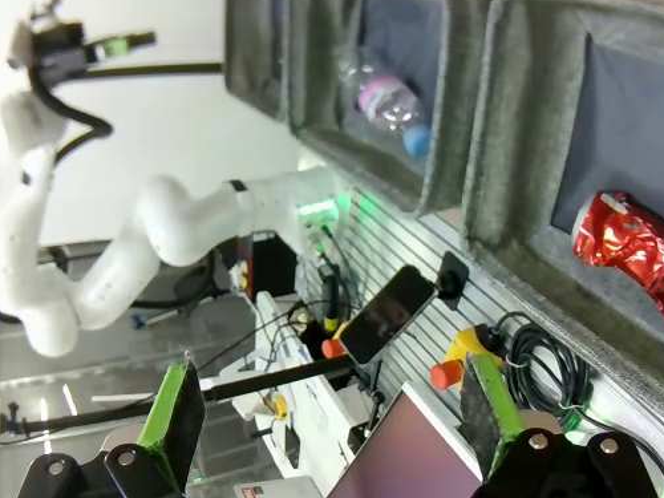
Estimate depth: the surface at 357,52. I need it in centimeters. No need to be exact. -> 59
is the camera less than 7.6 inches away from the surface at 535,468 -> Yes
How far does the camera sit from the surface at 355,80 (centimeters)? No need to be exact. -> 59
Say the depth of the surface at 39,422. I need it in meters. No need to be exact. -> 0.54
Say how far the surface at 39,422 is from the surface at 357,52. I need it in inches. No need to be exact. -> 26
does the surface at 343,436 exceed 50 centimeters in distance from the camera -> Yes
